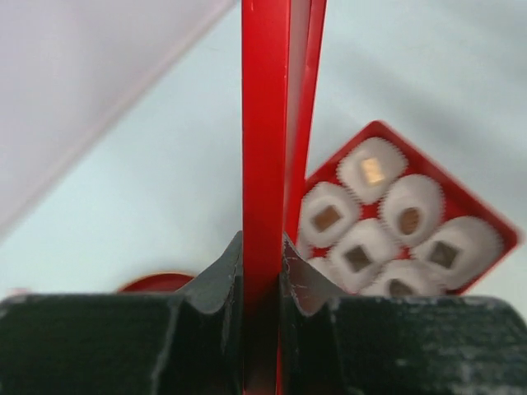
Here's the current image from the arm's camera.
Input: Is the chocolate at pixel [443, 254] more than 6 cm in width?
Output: No.
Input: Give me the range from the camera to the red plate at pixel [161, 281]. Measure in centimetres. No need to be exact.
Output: That's 45 cm.
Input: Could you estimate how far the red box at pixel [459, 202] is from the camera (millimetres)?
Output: Its depth is about 360 mm.
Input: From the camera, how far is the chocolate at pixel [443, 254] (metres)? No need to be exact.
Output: Roughly 0.36 m.
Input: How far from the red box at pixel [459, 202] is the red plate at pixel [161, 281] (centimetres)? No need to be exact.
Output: It's about 39 cm.
